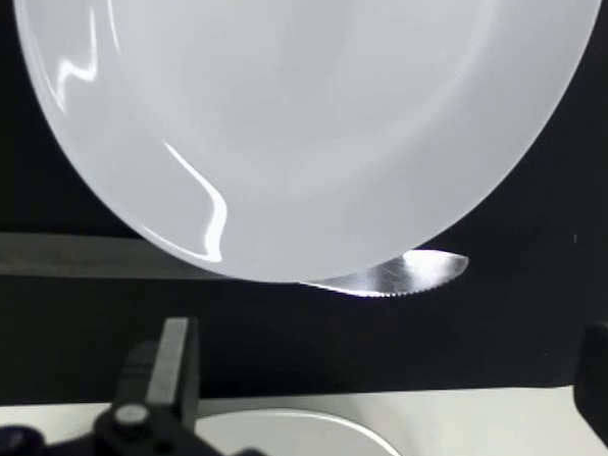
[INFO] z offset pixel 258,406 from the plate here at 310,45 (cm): 6
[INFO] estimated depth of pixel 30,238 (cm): 21
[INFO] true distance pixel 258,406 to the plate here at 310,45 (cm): 15
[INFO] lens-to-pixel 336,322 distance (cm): 29
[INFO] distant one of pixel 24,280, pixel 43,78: pixel 24,280
